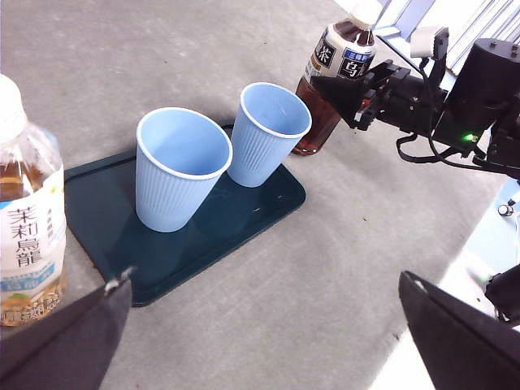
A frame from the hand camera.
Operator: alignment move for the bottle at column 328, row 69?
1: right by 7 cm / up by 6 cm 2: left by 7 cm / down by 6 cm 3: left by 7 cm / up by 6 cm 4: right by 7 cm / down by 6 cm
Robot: 1
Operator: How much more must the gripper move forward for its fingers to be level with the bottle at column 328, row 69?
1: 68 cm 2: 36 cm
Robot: 2
